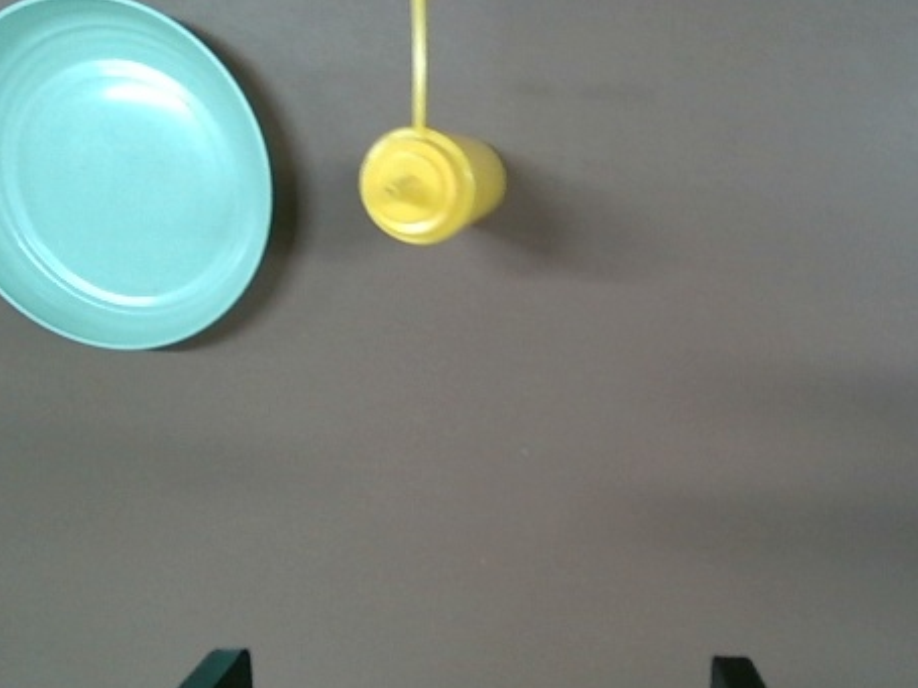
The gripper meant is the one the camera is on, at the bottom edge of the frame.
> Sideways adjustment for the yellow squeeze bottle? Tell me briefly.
Roughly 3.2cm left.
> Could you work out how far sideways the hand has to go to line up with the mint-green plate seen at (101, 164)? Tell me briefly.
Best guess: 24.8cm left.
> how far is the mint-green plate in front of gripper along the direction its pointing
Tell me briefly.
32.2cm.
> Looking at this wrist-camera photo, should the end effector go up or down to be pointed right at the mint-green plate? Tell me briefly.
Up, as the camera sees it.
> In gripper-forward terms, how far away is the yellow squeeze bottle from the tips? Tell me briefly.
16.7cm forward.
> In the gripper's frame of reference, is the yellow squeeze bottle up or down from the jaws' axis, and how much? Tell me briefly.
Target offset 12.5cm up.
